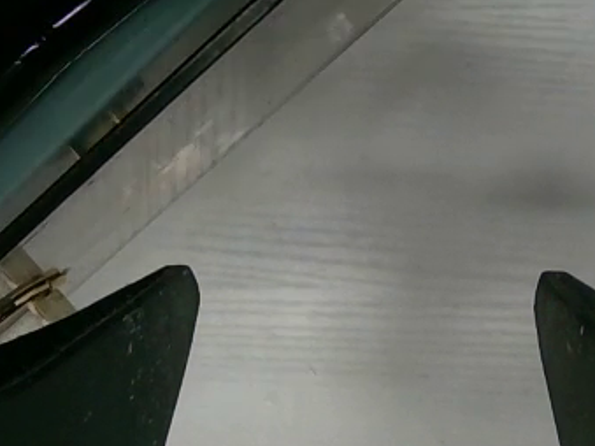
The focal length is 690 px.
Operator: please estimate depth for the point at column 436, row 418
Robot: 25.5 cm.
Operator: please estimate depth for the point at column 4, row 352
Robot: 10.2 cm.
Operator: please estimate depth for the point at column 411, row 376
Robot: 25.3 cm.
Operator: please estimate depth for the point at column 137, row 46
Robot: 16.7 cm.
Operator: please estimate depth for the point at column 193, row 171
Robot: 25.6 cm.
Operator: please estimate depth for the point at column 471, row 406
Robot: 25.0 cm.
